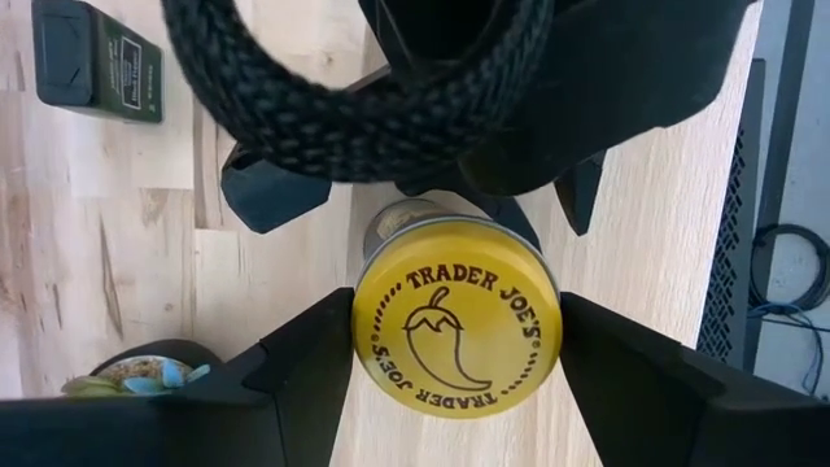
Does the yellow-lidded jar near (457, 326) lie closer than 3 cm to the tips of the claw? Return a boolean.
true

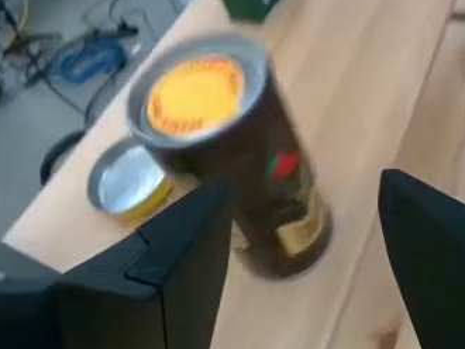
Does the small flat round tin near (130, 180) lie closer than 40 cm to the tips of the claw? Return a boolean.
true

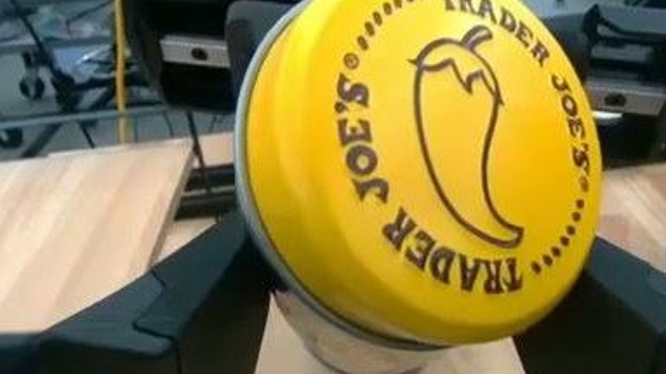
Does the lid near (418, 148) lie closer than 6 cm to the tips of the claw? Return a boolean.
true

